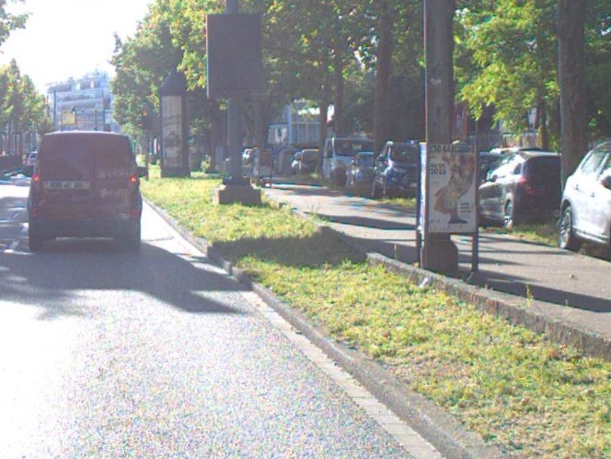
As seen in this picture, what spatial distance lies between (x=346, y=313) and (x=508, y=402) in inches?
175

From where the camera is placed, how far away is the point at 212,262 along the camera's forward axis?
2104cm

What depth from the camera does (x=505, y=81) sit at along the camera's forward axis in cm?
7417

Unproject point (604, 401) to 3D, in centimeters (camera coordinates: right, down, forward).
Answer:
(164, 90, 858)

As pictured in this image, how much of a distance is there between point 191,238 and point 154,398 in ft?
55.1

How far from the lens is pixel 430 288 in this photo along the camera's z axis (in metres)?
14.0

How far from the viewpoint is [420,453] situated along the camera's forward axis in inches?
312

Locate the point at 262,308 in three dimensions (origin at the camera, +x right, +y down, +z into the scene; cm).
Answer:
(-43, 74, 1478)

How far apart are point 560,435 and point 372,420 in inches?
52.1

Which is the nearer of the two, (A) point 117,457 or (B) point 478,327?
(A) point 117,457

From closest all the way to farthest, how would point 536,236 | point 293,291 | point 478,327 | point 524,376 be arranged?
point 524,376 → point 478,327 → point 293,291 → point 536,236

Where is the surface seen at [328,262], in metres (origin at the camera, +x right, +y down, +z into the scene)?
(0.27, 0.38, 18.51)

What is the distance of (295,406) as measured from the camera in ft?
30.2

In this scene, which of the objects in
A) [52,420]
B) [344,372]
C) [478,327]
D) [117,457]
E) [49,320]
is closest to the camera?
[117,457]

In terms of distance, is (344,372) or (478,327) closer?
(344,372)

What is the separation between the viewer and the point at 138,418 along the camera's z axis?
857 cm

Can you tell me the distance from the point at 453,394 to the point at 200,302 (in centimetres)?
667

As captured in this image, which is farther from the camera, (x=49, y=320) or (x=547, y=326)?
(x=49, y=320)

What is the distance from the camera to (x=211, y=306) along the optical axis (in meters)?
15.0

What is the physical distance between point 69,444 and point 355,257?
10972 millimetres

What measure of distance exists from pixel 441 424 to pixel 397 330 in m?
3.60

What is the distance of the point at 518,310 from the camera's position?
11.5 metres

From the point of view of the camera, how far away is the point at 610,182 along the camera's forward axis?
20026 millimetres
